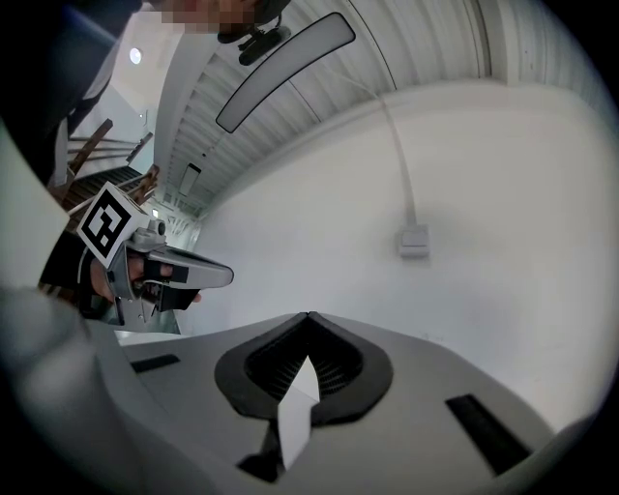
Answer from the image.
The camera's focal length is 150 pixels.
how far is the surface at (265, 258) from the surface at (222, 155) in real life A straight line from the surface at (222, 155) to the surface at (265, 258) would be 1674 mm long.
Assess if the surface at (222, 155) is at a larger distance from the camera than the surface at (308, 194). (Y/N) Y
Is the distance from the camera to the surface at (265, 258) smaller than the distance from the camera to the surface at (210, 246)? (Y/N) Y
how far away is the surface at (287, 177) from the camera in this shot The surface at (287, 177) lies at roughly 990 mm from the camera.
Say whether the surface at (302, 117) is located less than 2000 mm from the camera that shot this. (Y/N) Y
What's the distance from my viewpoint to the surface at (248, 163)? Seen from the camera, the surface at (248, 163) lies at a depth of 1679 mm.
